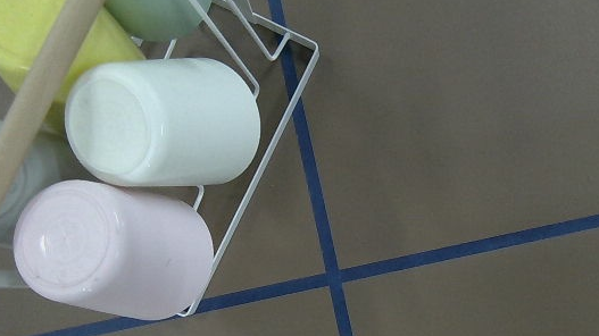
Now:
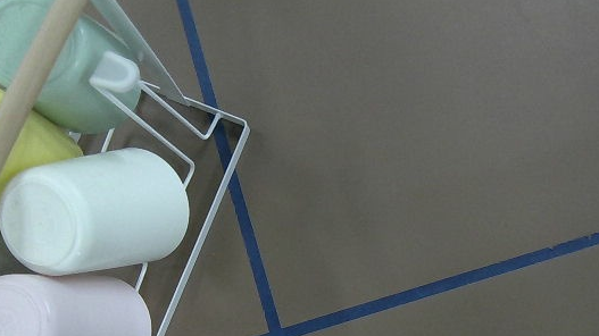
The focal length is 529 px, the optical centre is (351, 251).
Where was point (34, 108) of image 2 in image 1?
[105, 1]
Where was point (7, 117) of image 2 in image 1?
[82, 2]
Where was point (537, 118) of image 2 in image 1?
out of view
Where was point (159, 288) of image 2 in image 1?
[214, 217]
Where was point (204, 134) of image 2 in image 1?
[271, 54]
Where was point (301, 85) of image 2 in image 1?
[379, 9]
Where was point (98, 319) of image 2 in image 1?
[164, 238]
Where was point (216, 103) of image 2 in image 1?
[285, 23]
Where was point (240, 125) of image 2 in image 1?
[309, 48]
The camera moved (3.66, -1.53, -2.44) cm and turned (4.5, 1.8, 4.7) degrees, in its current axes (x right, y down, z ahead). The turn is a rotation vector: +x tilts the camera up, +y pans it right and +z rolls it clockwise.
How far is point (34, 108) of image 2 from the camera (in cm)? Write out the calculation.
In image 1: (105, 1)
Lens distortion: small
With the camera's turn undone = (105, 1) rotated by (-4.5, -1.8, -4.7) degrees = (75, 68)
Shift in x = 75 - 34 = 41 px
Pixels from centre = 75 - 351 = -276 px
Depth = (focal length * move right - pixels from centre * move ahead) / shift = (529 * 3.66 - (-276) * (-2.44)) / 41 = (1936.14 - 673.44) / 41 = 1262.7 / 41 = 30.8 cm
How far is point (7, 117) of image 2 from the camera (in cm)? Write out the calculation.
In image 1: (82, 2)
Lens distortion: small
With the camera's turn undone = (82, 2) rotated by (-4.5, -1.8, -4.7) degrees = (52, 70)
Shift in y = 70 - 117 = -47 px
Pixels from centre = 70 - 251 = -181 px
Depth = (focal length * move down - pixels from centre * move ahead) / shift = (529 * (-1.53) - (-181) * (-2.44)) / (-47) = (-809.37 - 441.64) / (-47) = -1251.01 / (-47) = 26.6 cm
